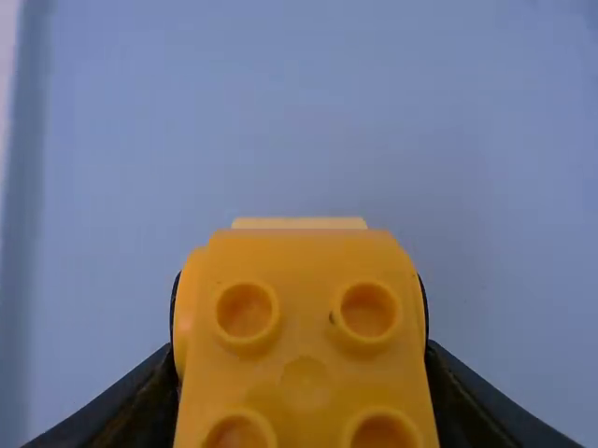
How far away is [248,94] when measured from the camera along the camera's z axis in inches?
6.60

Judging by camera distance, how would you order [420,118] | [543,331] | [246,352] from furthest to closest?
1. [420,118]
2. [543,331]
3. [246,352]

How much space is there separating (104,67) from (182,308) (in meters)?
0.14

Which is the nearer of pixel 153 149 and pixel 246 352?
pixel 246 352

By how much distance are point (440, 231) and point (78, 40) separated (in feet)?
0.61

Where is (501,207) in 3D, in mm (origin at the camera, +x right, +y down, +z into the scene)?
(88, -9, 159)

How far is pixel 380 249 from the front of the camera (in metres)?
0.08

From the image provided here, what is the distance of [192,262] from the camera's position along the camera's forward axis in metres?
0.08

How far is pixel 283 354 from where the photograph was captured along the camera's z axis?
0.07 m

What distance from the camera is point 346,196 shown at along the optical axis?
158 mm

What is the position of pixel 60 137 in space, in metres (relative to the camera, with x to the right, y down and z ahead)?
(-0.104, -0.039, 0.157)

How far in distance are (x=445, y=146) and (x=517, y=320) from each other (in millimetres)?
80

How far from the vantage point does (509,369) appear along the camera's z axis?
0.467 ft

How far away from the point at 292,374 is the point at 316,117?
0.13 m

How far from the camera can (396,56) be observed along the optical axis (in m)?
0.18

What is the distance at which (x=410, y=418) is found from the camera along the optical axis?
6.3cm

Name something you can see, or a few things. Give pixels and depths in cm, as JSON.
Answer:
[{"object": "yellow taxi", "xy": [304, 346], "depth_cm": 6.8}]

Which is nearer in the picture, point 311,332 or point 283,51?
point 311,332
